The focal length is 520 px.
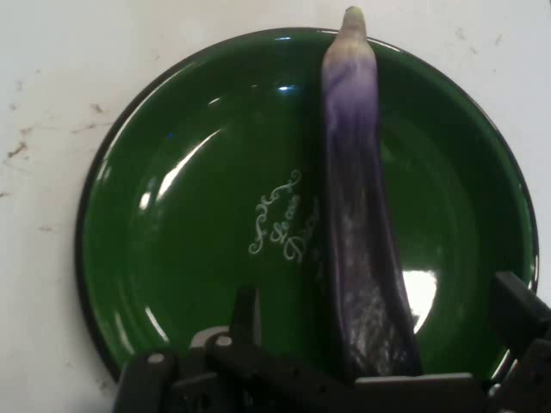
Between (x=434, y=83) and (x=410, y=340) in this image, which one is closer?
(x=410, y=340)

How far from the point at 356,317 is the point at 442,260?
0.241 feet

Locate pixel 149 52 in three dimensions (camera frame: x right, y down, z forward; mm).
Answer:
(-77, -93, 318)

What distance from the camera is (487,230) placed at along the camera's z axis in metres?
0.280

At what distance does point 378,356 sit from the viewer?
23.3 centimetres

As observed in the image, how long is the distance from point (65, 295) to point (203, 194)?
0.287 ft

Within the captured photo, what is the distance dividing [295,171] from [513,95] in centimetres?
14.5

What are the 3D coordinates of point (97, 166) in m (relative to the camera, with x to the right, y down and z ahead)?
(-0.088, -0.019, 0.258)

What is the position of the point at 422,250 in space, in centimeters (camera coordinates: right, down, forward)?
(7.9, 2.4, 28.4)

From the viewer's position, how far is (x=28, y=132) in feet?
0.975

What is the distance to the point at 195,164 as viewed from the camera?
0.953 ft

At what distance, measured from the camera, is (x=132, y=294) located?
0.256m

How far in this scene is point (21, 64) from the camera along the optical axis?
0.311m

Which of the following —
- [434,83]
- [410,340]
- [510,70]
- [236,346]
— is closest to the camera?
[236,346]

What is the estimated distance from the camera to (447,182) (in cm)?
29.4

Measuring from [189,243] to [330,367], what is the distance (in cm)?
9.6

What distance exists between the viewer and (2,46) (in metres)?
0.314

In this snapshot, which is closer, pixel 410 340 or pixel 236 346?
pixel 236 346

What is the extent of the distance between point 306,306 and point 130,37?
0.194m

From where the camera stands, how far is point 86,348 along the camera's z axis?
261 mm

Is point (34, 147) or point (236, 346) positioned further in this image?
point (34, 147)

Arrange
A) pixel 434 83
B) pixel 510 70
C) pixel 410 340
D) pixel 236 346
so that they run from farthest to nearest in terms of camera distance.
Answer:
pixel 510 70, pixel 434 83, pixel 410 340, pixel 236 346

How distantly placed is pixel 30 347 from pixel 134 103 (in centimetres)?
13.2
